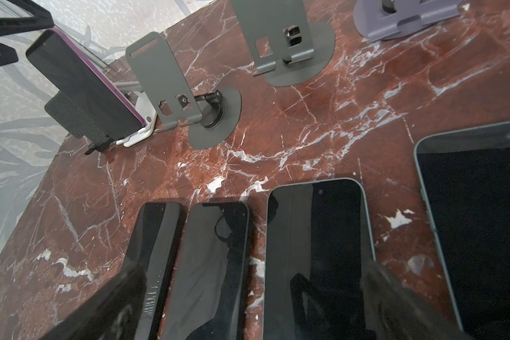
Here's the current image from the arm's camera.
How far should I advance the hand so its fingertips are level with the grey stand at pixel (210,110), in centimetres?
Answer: 20.4 cm
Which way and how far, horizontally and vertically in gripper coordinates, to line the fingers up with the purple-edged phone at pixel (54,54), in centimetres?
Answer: 23.8 cm left, 5.9 cm up
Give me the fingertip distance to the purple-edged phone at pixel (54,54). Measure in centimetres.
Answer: 33.5 cm
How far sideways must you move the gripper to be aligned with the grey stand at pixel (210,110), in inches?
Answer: 1.9 in left
